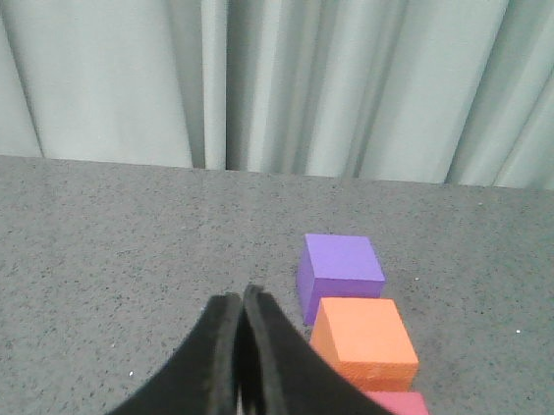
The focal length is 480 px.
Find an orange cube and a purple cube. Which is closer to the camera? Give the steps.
Orange cube: pixel (360, 337), depth ≈ 35.6 cm
Purple cube: pixel (339, 265), depth ≈ 42.1 cm
Comparison: 35.6 < 42.1
Answer: orange cube
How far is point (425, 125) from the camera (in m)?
0.624
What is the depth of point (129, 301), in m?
0.447
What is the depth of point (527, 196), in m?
0.657
